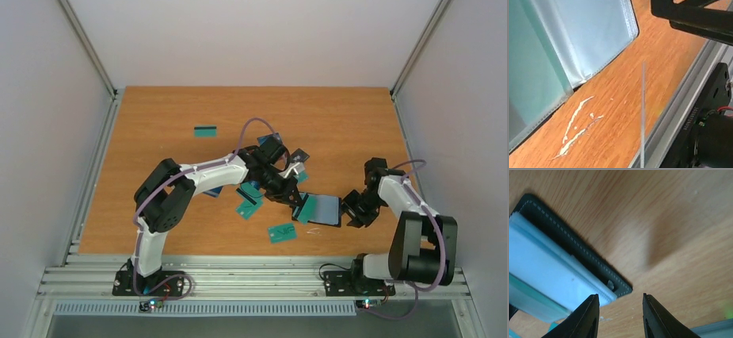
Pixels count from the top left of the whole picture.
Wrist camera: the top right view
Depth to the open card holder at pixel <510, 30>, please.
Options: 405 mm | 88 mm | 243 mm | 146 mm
146 mm
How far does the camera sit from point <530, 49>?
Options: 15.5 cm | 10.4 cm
15.5 cm
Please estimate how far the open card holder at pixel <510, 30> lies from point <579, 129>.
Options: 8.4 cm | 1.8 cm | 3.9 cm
8.4 cm
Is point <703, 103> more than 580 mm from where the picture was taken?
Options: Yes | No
No
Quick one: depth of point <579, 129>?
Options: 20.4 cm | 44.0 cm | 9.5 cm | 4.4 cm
20.4 cm
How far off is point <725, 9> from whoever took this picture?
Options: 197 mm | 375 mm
375 mm
